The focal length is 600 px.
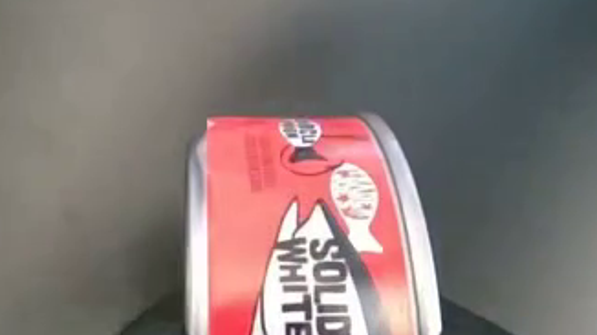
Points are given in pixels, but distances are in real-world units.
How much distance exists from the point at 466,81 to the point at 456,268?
87 mm

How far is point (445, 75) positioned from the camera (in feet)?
0.938

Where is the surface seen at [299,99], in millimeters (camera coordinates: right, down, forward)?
(0, -30, 267)

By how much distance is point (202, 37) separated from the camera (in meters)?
0.259

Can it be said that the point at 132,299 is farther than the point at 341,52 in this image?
No

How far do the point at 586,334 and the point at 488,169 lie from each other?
0.089 meters

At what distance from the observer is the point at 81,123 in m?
0.239

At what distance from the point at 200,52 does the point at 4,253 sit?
0.381ft

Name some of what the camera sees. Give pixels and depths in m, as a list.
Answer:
- red side label [319,306]: 0.080 m

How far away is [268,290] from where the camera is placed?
8.0cm

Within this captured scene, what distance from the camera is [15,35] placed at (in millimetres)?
237

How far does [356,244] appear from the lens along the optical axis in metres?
0.085

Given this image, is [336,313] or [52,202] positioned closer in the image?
[336,313]

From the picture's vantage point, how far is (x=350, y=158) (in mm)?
95

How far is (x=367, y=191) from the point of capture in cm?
9.0

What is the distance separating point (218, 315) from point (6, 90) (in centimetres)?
19.5

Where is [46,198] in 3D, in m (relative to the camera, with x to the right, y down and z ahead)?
(-0.101, 0.012, 0.231)
